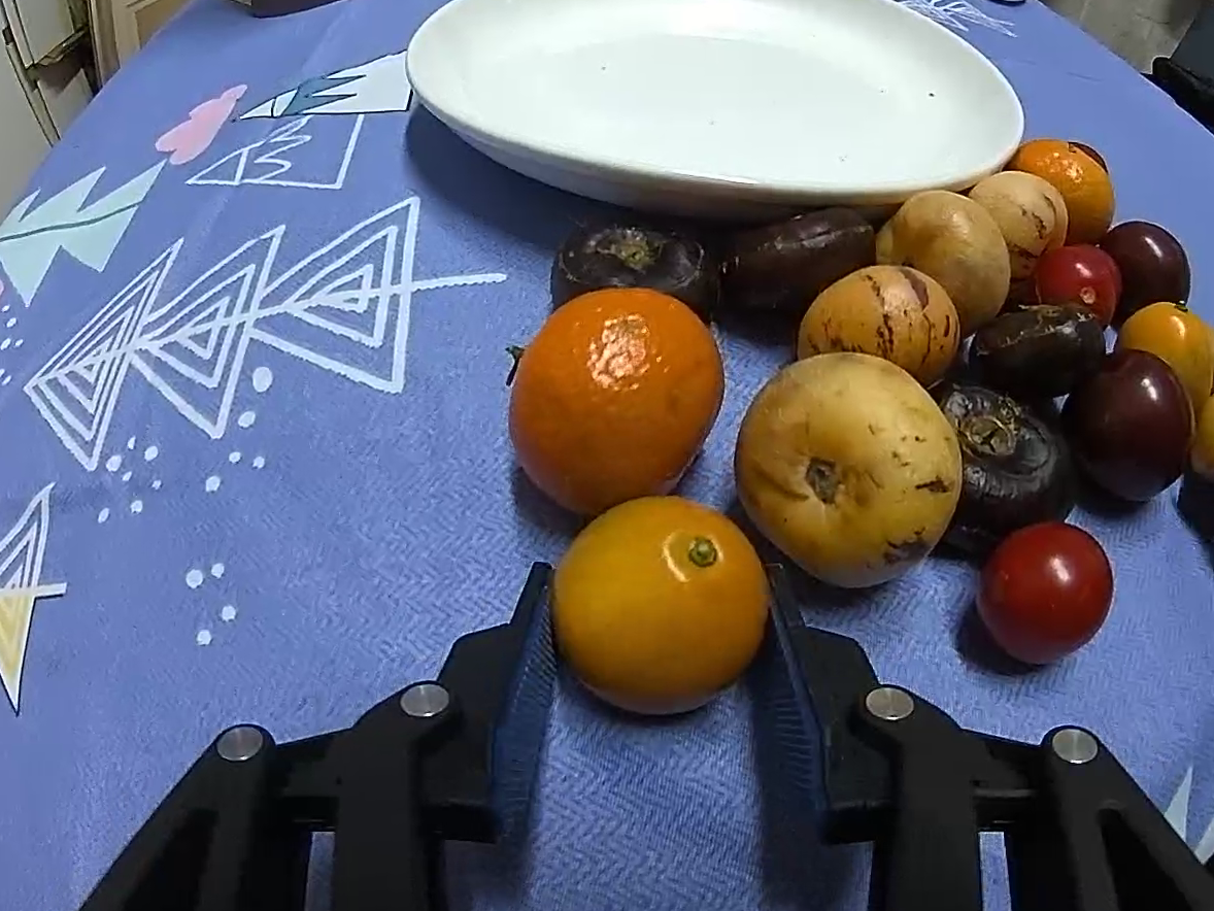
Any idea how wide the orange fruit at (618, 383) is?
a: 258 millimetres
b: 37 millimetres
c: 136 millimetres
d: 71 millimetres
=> b
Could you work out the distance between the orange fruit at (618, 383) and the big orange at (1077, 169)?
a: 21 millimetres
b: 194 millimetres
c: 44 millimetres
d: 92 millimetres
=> b
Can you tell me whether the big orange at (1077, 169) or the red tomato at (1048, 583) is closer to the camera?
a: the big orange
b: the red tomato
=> b
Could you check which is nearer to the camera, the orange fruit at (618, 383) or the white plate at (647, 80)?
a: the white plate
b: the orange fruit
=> b
